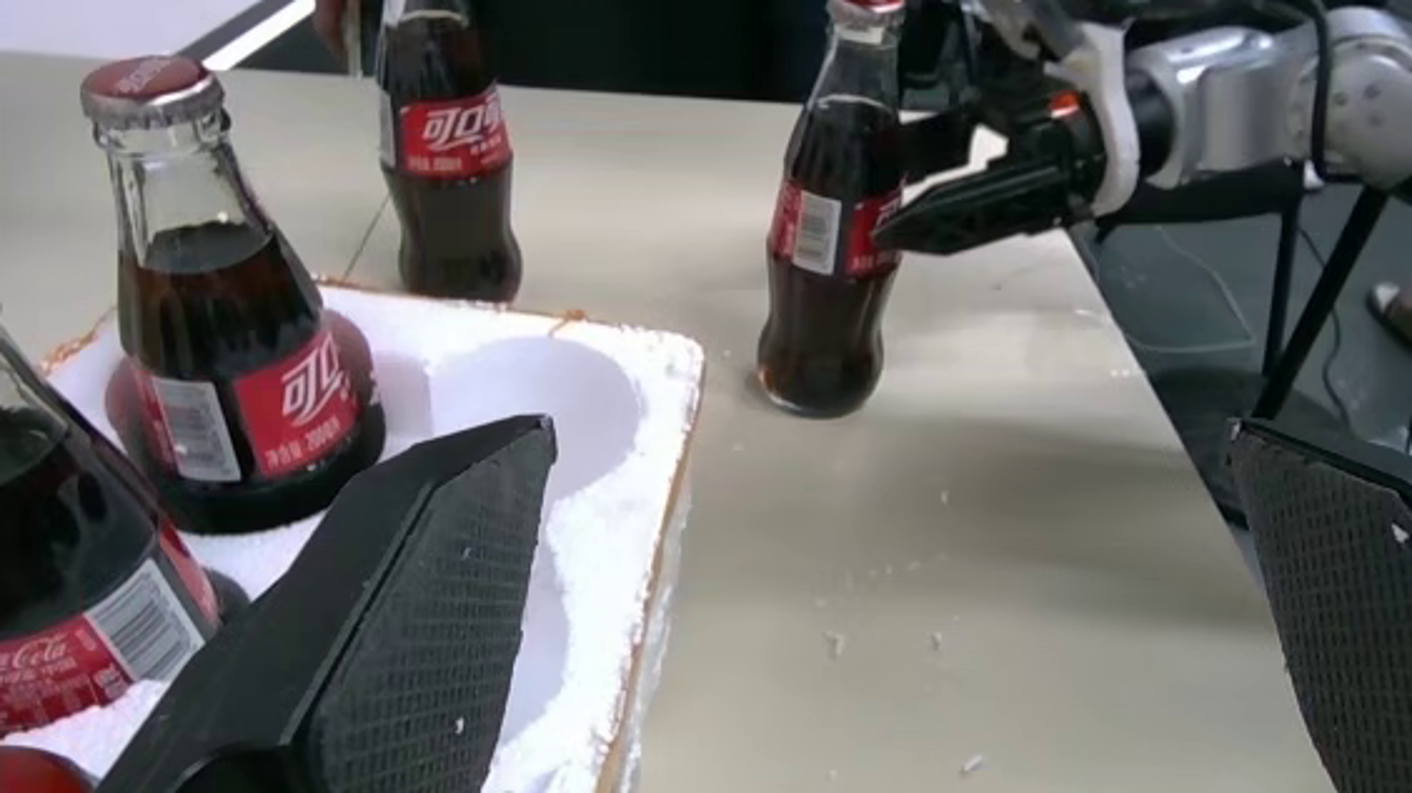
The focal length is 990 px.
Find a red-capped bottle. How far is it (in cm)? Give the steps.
Location: (819, 351)
Opposite edges: (780, 194), (897, 205)
Span in the image = sqrt((897 - 780)**2 + (205 - 194)**2) = 118 px
Actual span ~ 4.6 cm
Distance = focal length * actual span / span in the image = 990 * 4.6 / 118 = 38.6 cm
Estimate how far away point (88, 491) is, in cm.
19.2
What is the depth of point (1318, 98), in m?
0.376
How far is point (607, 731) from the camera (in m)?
0.202
